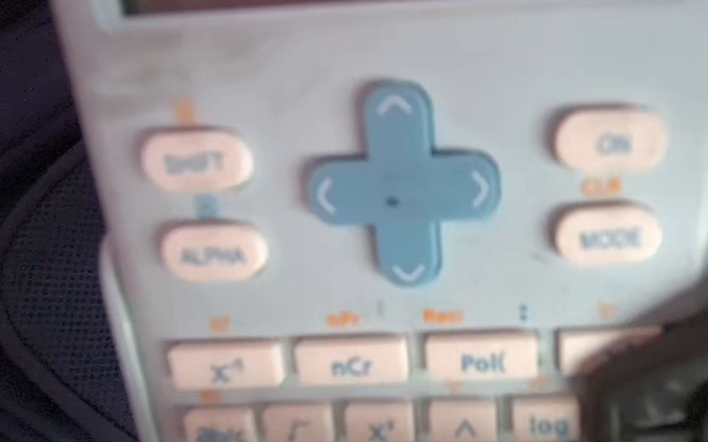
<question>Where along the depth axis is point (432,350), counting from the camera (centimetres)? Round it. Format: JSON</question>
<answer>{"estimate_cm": 6}</answer>
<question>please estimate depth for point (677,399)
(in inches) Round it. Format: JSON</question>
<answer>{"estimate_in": 2}</answer>
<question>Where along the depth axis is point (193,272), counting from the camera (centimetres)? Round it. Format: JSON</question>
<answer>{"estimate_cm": 7}</answer>
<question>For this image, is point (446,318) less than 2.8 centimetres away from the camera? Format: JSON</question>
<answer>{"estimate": false}</answer>
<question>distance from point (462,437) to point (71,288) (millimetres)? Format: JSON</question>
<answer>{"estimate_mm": 149}</answer>
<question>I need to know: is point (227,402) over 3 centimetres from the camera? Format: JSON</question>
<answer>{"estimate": true}</answer>
